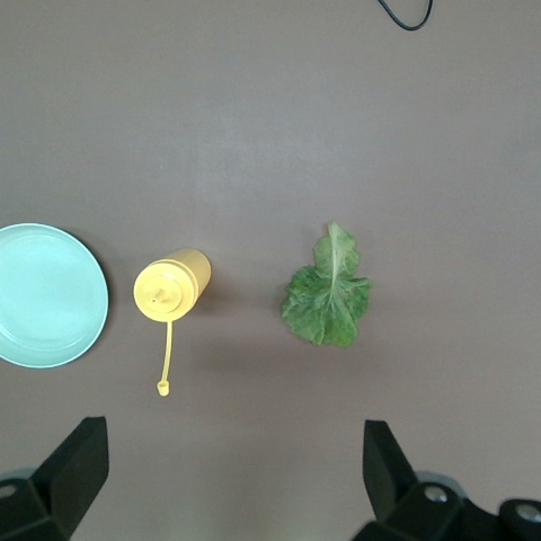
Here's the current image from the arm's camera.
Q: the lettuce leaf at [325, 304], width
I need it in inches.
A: 4.2 in.
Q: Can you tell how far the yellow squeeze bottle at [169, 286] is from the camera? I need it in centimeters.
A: 43.3 cm.
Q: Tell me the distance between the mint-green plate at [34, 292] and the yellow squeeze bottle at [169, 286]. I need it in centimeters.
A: 28.0 cm.
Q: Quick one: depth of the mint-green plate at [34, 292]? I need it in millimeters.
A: 599 mm.
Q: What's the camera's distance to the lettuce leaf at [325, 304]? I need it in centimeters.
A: 59.2 cm.
